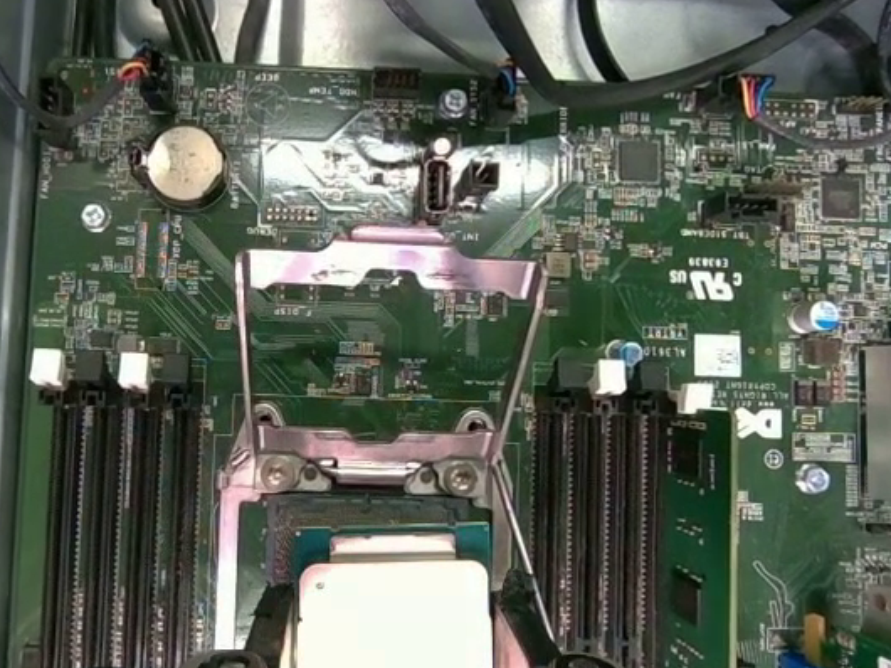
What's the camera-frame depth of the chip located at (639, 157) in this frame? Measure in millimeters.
approx. 184 mm
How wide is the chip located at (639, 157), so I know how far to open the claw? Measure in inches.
approx. 0.5 in
